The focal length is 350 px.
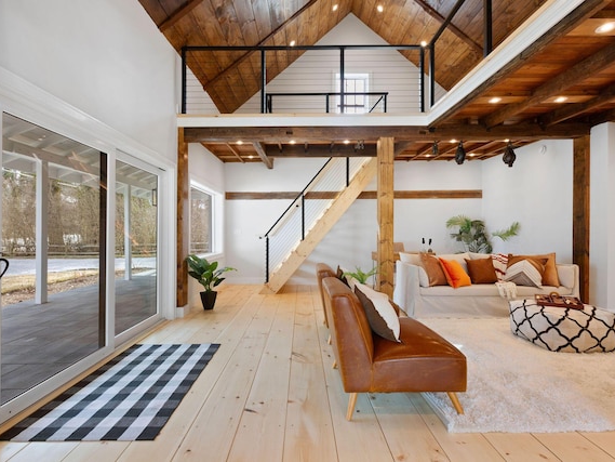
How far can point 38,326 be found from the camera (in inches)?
103

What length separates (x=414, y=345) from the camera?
2.28 metres

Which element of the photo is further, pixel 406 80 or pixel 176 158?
pixel 406 80

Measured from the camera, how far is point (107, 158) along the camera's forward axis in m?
3.25

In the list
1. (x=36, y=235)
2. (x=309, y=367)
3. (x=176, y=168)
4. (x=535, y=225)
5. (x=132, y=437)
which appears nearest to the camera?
(x=132, y=437)

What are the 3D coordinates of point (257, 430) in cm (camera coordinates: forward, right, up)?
(211, -30, -121)

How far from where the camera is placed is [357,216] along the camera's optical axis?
8.05 m

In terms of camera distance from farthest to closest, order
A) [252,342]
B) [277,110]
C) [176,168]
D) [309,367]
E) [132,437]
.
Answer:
1. [277,110]
2. [176,168]
3. [252,342]
4. [309,367]
5. [132,437]

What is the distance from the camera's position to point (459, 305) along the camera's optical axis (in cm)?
473

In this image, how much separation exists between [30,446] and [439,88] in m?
8.67

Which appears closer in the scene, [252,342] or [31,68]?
[31,68]

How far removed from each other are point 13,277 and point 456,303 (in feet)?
15.5

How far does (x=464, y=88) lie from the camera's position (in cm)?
390

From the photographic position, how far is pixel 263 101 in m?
5.13

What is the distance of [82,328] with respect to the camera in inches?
120

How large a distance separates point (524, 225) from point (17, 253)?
24.8 feet

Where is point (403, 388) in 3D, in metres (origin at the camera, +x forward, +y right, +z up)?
(2.18, 0.60, -0.99)

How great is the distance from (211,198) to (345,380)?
625 centimetres

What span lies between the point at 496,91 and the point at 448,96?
0.60 metres

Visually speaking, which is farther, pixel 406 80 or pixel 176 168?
pixel 406 80

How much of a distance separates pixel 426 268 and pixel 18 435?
448 cm

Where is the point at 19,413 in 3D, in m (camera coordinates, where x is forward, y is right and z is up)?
(2.27, -1.90, -1.21)

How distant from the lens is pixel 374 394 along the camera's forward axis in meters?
2.60
